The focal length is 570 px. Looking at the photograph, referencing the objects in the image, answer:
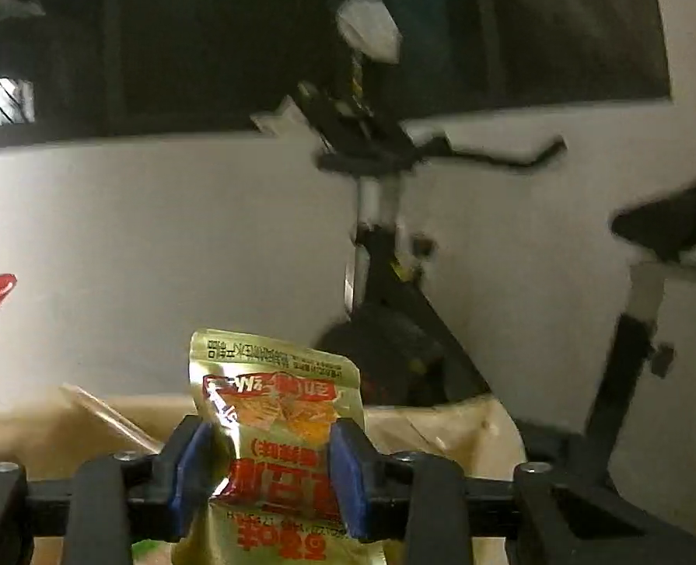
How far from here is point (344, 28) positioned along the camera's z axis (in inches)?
60.16

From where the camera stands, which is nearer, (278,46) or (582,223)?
(582,223)

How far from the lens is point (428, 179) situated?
1.371 m

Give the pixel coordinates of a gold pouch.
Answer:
(274,399)

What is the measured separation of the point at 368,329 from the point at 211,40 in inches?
33.35

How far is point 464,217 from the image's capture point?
4.351ft

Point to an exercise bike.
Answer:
(387,321)

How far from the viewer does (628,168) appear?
3.320ft

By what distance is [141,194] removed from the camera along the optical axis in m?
1.262

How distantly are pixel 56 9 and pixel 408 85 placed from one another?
0.922 metres

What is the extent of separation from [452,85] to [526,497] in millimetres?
1422

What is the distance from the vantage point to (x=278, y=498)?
122 millimetres

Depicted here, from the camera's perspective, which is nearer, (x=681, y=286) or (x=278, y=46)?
(x=681, y=286)

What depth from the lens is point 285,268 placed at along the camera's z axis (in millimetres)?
1476

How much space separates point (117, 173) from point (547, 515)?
1.299 m

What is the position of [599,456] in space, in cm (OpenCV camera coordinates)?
(43.3, 28.7, 88.8)

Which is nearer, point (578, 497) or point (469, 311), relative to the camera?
point (578, 497)

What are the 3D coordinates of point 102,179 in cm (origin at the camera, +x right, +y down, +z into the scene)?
(-54.4, -23.4, 120.2)

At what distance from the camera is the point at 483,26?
4.182ft
